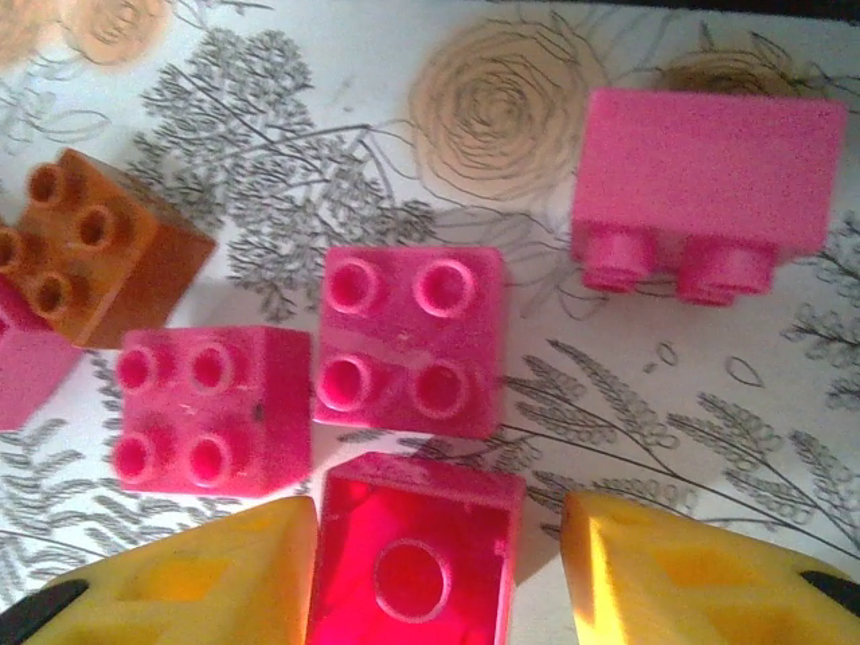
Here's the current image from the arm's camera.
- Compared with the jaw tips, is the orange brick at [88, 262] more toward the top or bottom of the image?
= top
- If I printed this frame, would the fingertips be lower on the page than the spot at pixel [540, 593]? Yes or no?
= no
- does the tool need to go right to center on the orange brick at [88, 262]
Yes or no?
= no
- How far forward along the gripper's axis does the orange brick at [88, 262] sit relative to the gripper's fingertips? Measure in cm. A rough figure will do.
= 3
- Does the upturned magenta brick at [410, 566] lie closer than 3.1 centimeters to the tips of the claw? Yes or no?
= yes
